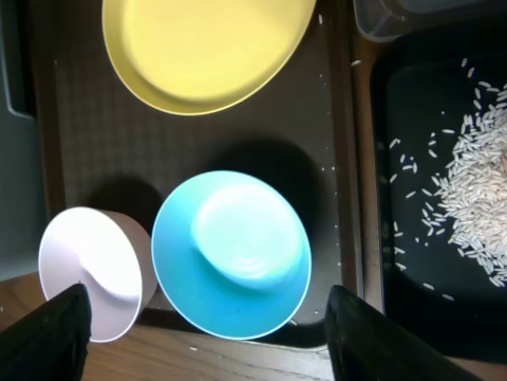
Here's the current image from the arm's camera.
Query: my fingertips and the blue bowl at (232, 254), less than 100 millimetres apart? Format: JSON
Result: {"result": false}
